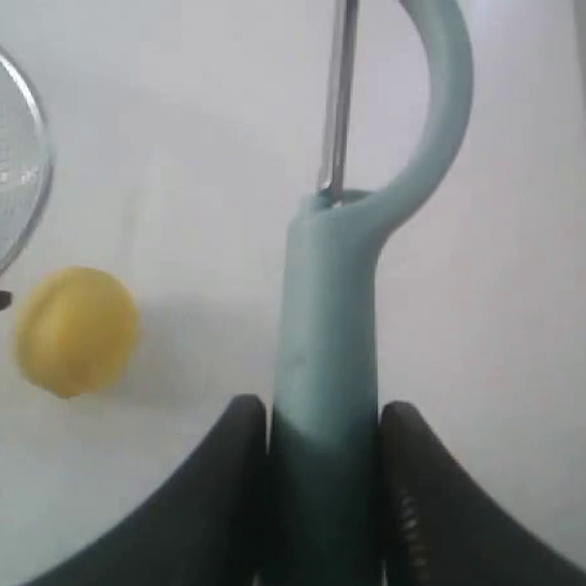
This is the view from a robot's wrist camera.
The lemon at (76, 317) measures 6 cm across.
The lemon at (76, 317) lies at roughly 31 cm from the camera.
